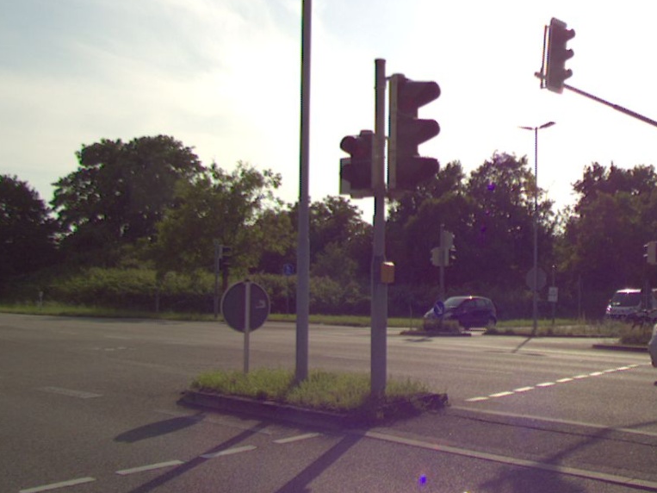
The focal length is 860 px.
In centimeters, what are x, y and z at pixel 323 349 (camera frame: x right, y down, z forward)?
(-6, 223, 1943)

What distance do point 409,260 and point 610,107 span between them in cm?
5281

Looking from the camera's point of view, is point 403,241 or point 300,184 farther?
point 403,241

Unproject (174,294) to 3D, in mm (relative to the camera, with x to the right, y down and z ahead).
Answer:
(-10182, 3153, 60704)

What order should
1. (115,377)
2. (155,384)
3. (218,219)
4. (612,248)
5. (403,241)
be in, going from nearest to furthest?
(155,384) < (115,377) < (218,219) < (612,248) < (403,241)

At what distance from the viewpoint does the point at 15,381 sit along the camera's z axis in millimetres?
12961

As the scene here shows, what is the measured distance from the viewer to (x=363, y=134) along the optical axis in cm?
853

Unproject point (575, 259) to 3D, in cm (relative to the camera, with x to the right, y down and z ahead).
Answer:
(1938, 100, 6520)

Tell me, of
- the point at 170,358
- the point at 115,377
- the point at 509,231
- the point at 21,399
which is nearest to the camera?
the point at 21,399

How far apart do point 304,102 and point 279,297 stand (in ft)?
169

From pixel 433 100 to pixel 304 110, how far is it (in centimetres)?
167

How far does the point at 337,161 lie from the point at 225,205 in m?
39.7

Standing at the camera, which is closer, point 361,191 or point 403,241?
point 361,191

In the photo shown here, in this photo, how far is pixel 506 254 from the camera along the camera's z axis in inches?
2646

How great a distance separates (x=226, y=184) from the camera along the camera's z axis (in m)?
52.1

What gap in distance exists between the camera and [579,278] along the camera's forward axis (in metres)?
62.1

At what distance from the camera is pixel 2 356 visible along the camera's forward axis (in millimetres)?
17111

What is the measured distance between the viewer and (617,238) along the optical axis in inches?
2463

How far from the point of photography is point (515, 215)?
78.2 m

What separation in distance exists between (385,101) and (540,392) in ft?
14.0

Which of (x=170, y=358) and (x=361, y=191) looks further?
(x=170, y=358)

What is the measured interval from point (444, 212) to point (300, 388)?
2349 inches

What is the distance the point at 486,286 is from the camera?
66609mm
